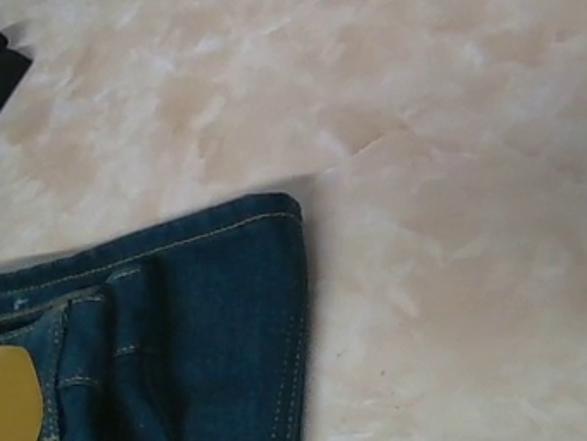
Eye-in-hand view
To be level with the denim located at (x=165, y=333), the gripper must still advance 169 millimetres.
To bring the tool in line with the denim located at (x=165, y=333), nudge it left.
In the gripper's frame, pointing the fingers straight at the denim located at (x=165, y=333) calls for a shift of 92 millimetres left and 148 millimetres down.
